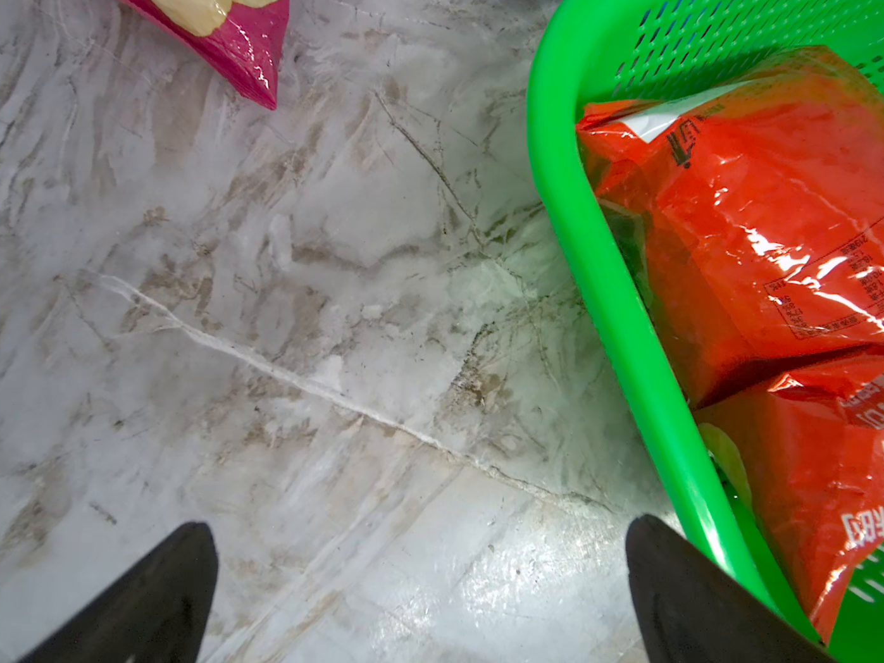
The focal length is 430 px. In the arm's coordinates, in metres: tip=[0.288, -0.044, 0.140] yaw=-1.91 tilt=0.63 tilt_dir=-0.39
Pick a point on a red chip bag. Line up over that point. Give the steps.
Red chip bag: at (829, 290)
Where the gripper would land: (411, 443)
Offset right in the image ≈ 0.138 m
Offset up in the image ≈ 0.058 m
Image right, in the arm's axes = (cos(yaw), sin(yaw)) = (cos(-1.91), sin(-1.91)) = (-0.333, -0.943)
Image up, in the arm's axes = (-sin(yaw), cos(yaw)) = (0.943, -0.333)
Move = offset right · image right + offset up · image up = 0.138 · (-0.333, -0.943) + 0.058 · (0.943, -0.333) = (0.009, -0.149) m
New position = tip + move = (0.288, -0.044) + (0.009, -0.149) = (0.297, -0.193) m
Length of the move = √(0.009² + (-0.149)²) = 0.149 m
Lined up to begin with (within 0.02 m)? 0.149 ≥ 0.02, so no
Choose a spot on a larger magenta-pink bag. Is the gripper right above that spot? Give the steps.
Larger magenta-pink bag: at (243, 47)
Where the gripper would land: (411, 443)
Offset right in the image ≈ -0.079 m
Offset up in the image ≈ 0.176 m
Image right, in the arm's axes = (cos(yaw), sin(yaw)) = (cos(-1.91), sin(-1.91)) = (-0.333, -0.943)
Image up, in the arm's axes = (-sin(yaw), cos(yaw)) = (0.943, -0.333)
Move = offset right · image right + offset up · image up = -0.079 · (-0.333, -0.943) + 0.176 · (0.943, -0.333) = (0.192, 0.016) m
New position = tip + move = (0.288, -0.044) + (0.192, 0.016) = (0.480, -0.028) m
Length of the move = √(0.192² + 0.016²) = 0.193 m
Lined up (within 0.02 m)? 0.193 ≥ 0.02, so no
